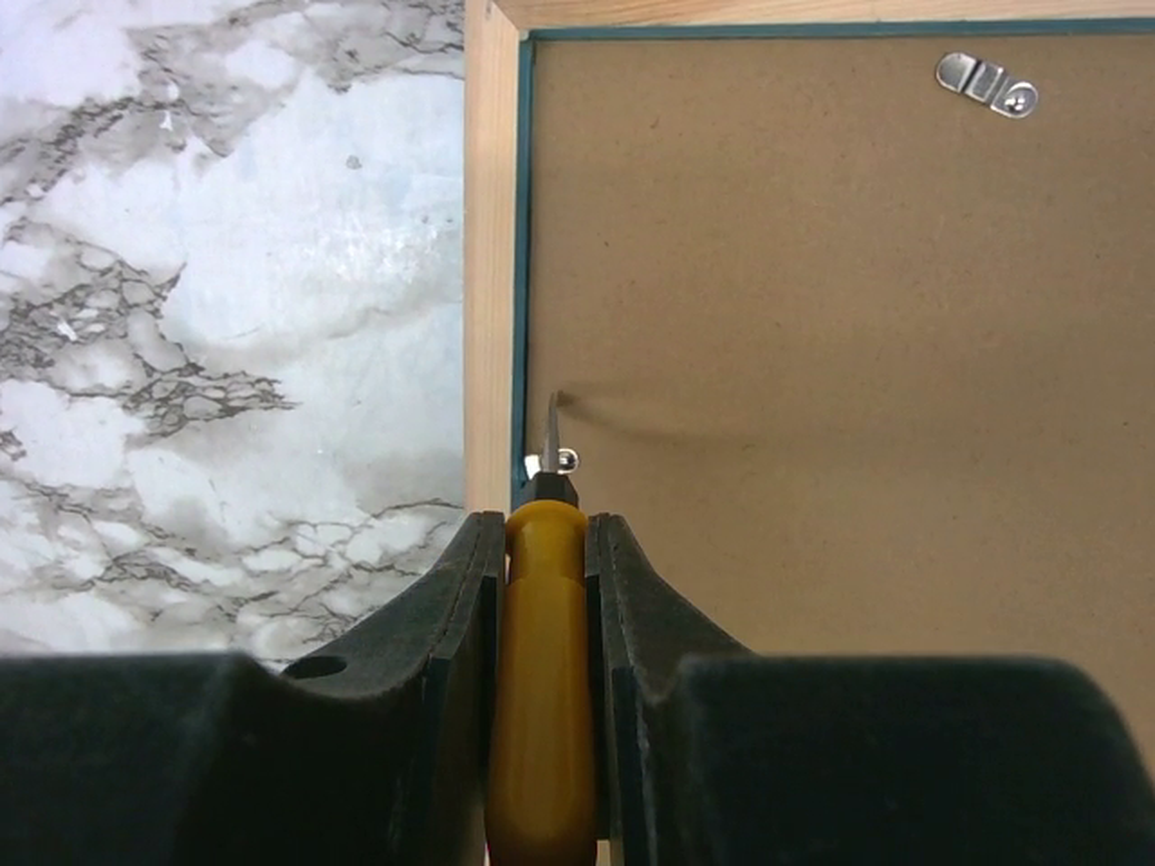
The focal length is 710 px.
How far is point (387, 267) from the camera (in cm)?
21.8
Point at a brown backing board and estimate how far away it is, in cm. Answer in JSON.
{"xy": [843, 302], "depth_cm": 19.1}
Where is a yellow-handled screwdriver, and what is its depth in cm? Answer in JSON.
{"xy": [538, 798], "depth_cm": 8.4}
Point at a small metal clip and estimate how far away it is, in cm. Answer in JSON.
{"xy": [968, 76], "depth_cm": 17.1}
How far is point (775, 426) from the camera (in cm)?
20.3
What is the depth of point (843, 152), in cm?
18.2
